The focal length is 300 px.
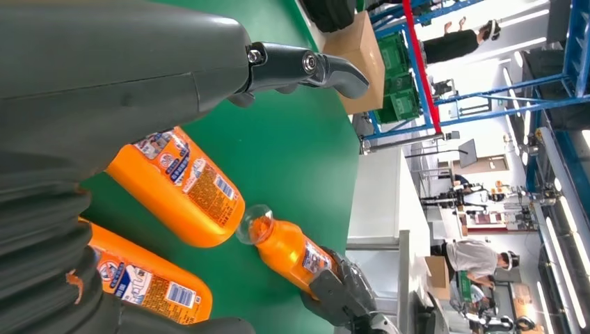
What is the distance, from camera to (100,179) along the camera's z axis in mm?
282
